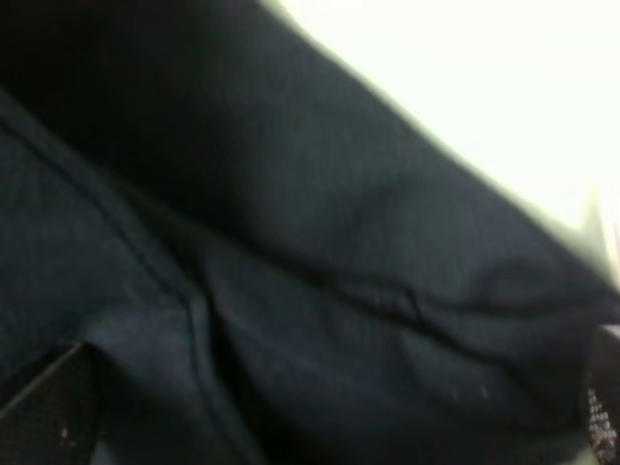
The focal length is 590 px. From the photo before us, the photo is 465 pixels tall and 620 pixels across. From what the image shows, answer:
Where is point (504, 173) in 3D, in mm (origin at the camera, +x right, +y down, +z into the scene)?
(59, -17, 180)

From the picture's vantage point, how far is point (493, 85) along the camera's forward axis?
0.180m

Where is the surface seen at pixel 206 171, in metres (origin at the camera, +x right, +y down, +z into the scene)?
(-0.025, -0.014, 0.147)

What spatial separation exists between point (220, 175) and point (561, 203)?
0.103m

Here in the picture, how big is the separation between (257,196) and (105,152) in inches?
1.51

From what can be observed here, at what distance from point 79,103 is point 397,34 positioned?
3.75 inches

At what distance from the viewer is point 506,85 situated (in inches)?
7.06

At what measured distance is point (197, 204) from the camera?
145mm

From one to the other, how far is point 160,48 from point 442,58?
84 millimetres

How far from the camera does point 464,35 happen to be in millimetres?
180

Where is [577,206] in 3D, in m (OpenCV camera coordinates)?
(0.081, -0.007, 0.178)

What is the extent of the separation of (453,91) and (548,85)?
0.028 meters

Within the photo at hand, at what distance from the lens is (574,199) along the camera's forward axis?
17.8cm

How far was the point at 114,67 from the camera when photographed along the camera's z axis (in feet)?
0.488

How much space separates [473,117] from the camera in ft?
0.592

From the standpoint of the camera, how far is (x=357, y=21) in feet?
0.600

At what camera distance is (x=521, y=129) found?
0.179 metres

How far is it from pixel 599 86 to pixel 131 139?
136 mm
